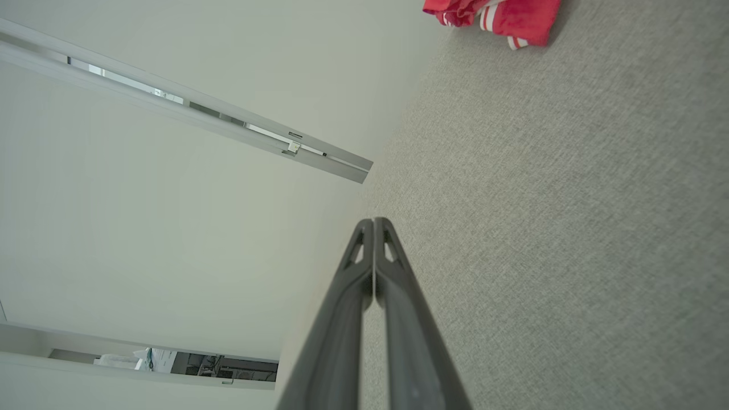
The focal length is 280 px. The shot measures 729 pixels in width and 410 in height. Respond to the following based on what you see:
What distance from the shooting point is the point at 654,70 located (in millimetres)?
131

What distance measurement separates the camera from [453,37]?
0.340 m

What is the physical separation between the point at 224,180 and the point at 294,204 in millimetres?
203

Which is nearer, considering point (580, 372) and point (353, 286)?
point (353, 286)

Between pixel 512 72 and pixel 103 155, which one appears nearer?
pixel 512 72

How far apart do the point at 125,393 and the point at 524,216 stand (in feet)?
4.153

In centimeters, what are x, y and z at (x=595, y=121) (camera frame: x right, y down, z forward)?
(13.0, -4.6, 15.2)

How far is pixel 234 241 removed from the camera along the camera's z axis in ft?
2.951

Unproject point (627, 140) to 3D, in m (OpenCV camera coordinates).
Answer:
(0.133, -0.032, 0.135)

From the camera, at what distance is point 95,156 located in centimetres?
70.2

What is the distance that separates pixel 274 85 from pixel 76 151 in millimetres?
539

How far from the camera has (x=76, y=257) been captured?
0.857 m

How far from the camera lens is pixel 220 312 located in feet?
3.516

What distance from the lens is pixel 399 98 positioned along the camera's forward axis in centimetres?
71.8

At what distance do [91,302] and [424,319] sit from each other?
4.481 ft

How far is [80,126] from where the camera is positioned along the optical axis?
2.160ft

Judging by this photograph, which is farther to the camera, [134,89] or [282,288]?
[282,288]

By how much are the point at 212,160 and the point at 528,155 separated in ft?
2.512

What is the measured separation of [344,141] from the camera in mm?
766

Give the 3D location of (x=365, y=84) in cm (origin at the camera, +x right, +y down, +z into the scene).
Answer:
(0.9, -29.4, 69.2)

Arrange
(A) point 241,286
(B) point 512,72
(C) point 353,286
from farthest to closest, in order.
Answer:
1. (A) point 241,286
2. (B) point 512,72
3. (C) point 353,286

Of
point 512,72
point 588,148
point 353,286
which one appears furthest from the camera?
point 512,72

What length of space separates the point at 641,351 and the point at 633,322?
11 mm
